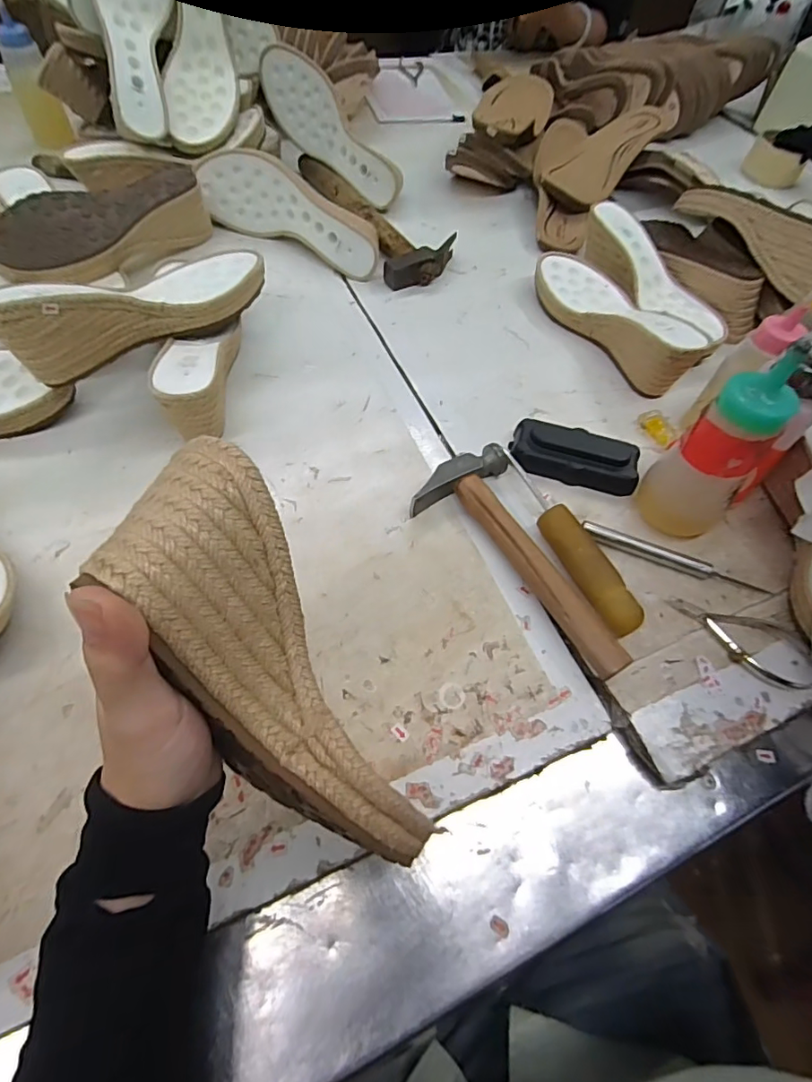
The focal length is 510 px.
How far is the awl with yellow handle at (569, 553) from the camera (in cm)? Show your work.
Edge pixels: (507, 454), (637, 630)
True size ≈ 16.7 cm
Apparent size = √((637 − 507)² + (630 − 454)²) = 219 px
Depth = focal length × true size ÷ apparent size = 510 × 16.7 ÷ 219 = 38.9 cm
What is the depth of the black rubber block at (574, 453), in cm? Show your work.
Edge pixels: (508, 444), (638, 474)
True size ≈ 11.6 cm
Apparent size = √((638 − 508)² + (474 − 444)²) = 133 px
Depth = focal length × true size ÷ apparent size = 510 × 11.6 ÷ 133 = 44.5 cm
